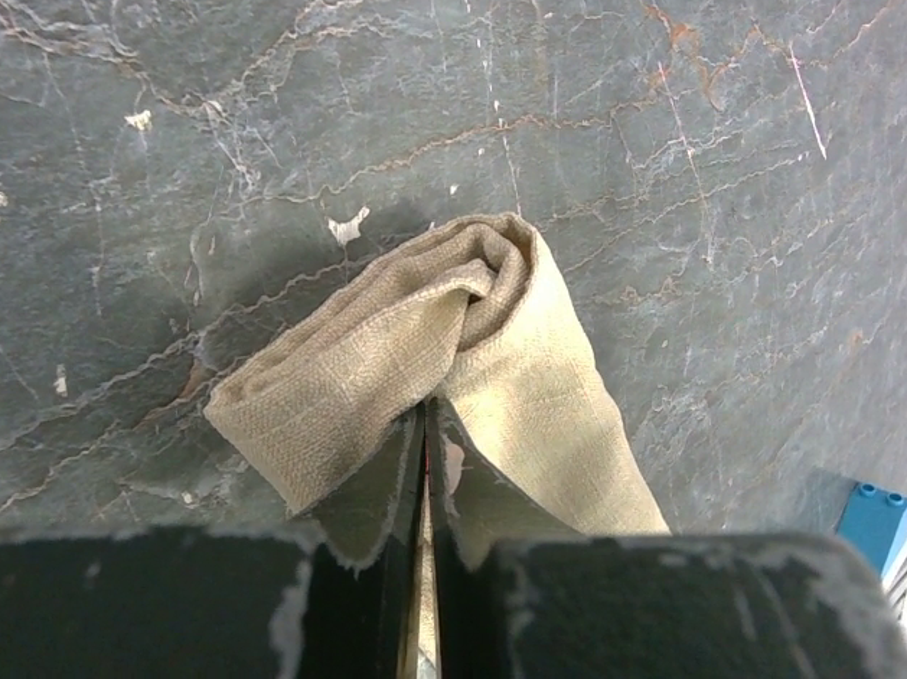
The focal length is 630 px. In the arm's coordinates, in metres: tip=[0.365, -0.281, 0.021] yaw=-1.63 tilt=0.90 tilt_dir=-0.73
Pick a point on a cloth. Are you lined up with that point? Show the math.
Cloth: at (450, 325)
Going straight down, the gripper lands at: (397, 401)
Gap right in the image ≈ -0.003 m
Gap up in the image ≈ 0.024 m
Image right, in the arm's axes = (cos(yaw), sin(yaw)) = (cos(-1.63), sin(-1.63)) = (-0.059, -0.998)
Image up, in the arm's axes = (-sin(yaw), cos(yaw)) = (0.998, -0.059)
Move = gap right × image right + gap up × image up = -0.003 × (-0.059, -0.998) + 0.024 × (0.998, -0.059) = (0.024, 0.002) m
Target = tip + move = (0.365, -0.281) + (0.024, 0.002) = (0.389, -0.279) m
Distance to move = √(0.024² + 0.002²) = 0.024 m
Lined up (within 0.02 m)? 0.024 ≥ 0.02, so no
